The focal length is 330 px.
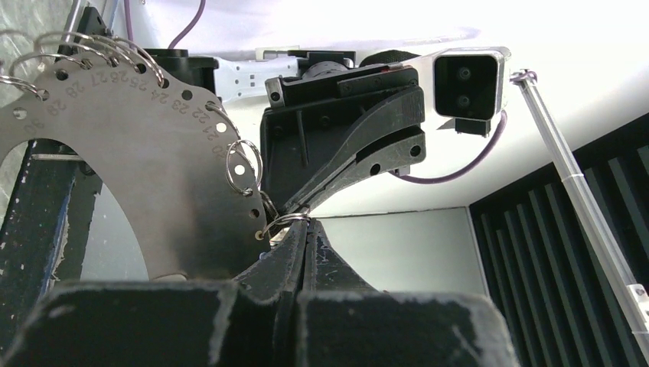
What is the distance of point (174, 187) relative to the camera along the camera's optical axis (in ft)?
0.507

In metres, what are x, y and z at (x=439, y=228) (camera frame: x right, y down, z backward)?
(1.060, 0.389, -3.014)

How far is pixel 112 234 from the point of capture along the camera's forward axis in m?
0.453

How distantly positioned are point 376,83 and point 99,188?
39.6 cm

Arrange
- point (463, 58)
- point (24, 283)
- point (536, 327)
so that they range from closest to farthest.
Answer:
point (463, 58) → point (24, 283) → point (536, 327)

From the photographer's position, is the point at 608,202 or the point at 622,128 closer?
the point at 622,128

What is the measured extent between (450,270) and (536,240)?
75.4 centimetres

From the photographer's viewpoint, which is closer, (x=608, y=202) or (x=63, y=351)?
(x=63, y=351)

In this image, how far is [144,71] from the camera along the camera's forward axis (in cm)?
15.1

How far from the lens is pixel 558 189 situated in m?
2.172

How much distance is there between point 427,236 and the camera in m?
2.977

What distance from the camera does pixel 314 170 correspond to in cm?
17.0

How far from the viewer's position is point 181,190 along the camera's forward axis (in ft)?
0.508

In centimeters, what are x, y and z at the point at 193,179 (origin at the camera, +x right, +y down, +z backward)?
(-6.1, -0.3, -15.5)

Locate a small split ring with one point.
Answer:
(288, 222)

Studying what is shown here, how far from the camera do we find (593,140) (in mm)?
1759

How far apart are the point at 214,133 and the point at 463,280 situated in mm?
3088

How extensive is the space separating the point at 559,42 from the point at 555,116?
0.579 meters
